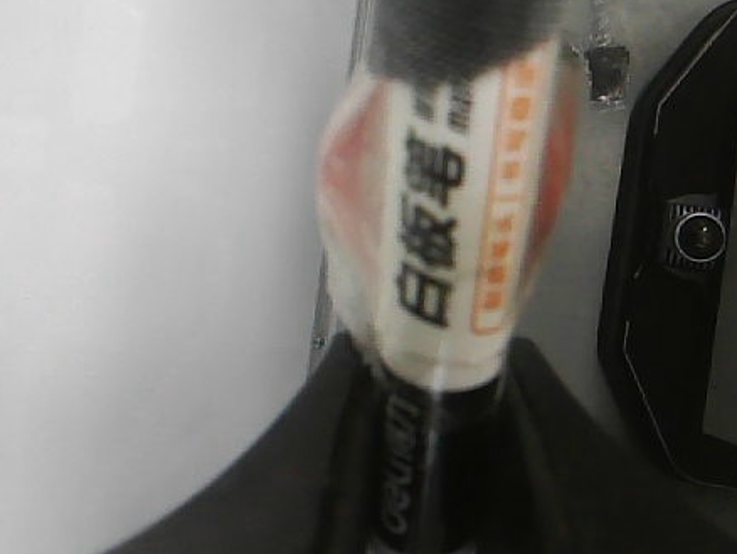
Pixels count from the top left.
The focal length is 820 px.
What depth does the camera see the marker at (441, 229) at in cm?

Approximately 8.8 cm

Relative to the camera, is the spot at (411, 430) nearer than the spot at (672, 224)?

Yes

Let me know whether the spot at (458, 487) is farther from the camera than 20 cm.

No

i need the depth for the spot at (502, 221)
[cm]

Approximately 8.7 cm

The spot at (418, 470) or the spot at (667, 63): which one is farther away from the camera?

The spot at (667, 63)

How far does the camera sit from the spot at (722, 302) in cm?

Approximately 78.4 cm

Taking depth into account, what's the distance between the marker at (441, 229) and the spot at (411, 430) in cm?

Approximately 3.0 cm

